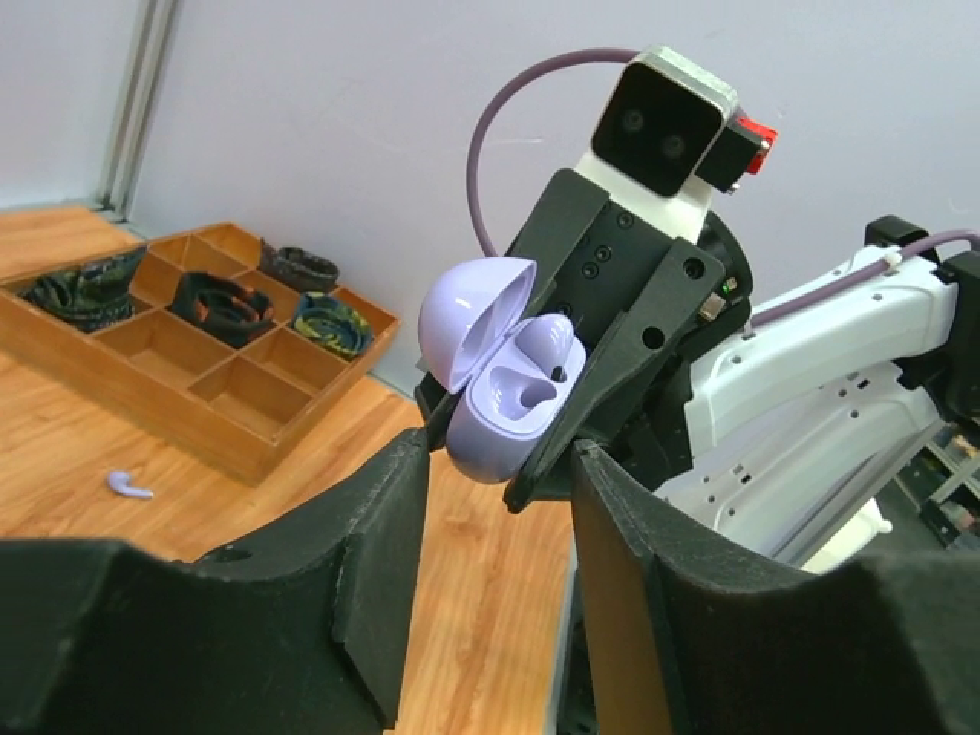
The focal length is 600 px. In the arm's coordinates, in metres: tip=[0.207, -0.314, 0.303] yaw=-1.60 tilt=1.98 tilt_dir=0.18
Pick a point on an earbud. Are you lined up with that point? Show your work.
Earbud: at (545, 340)
Going straight down, the gripper lands at: (496, 447)
Gap right in the image ~ -0.001 m
Gap up in the image ~ 0.008 m
Image right, in the arm's axes = (cos(yaw), sin(yaw)) = (cos(-1.60), sin(-1.60)) = (-0.029, -1.000)
Image up, in the arm's axes = (-sin(yaw), cos(yaw)) = (1.000, -0.029)
Move = gap right * image right + gap up * image up = -0.001 * (-0.029, -1.000) + 0.008 * (1.000, -0.029) = (0.008, 0.001) m
Target = tip + move = (0.207, -0.314) + (0.008, 0.001) = (0.215, -0.313) m
Length of the move = sqrt(0.008**2 + 0.001**2) = 0.008 m
Lined up (within 0.02 m)? 0.008 < 0.02, so yes
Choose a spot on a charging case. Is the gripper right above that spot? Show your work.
Charging case: at (470, 322)
Going straight down, the gripper lands at: (496, 447)
Gap right in the image ~ -0.021 m
Gap up in the image ~ -0.010 m (measured parallel to the ground, though from here the point appears above the landing spot)
Image right, in the arm's axes = (cos(yaw), sin(yaw)) = (cos(-1.60), sin(-1.60)) = (-0.029, -1.000)
Image up, in the arm's axes = (-sin(yaw), cos(yaw)) = (1.000, -0.029)
Move = gap right * image right + gap up * image up = -0.021 * (-0.029, -1.000) + (-0.010) * (1.000, -0.029) = (-0.009, 0.021) m
Target = tip + move = (0.207, -0.314) + (-0.009, 0.021) = (0.198, -0.293) m
Length of the move = sqrt((-0.009)**2 + 0.021**2) = 0.023 m
Lined up (within 0.02 m)? 0.023 >= 0.02, so no
